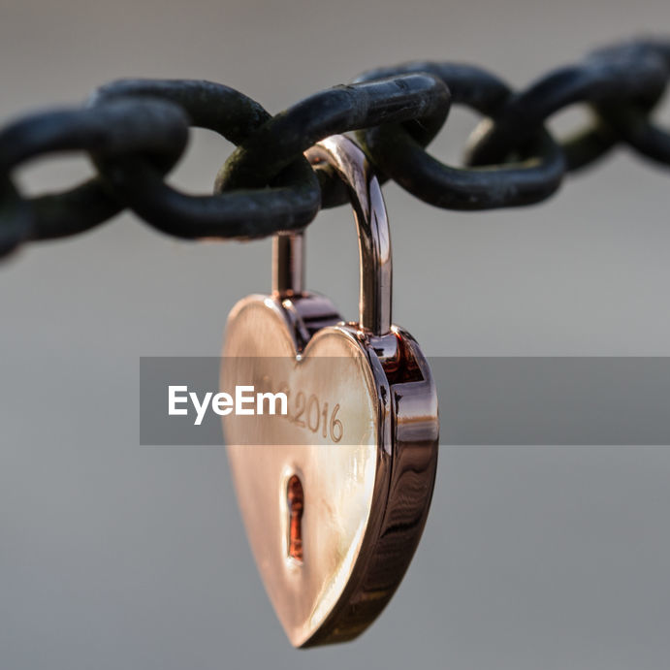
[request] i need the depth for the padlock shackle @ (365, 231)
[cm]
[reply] 32.3cm
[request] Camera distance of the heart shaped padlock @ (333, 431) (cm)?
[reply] 32.0cm
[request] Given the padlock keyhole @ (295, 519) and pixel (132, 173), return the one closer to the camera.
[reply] pixel (132, 173)
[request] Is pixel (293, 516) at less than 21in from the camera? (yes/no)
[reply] yes
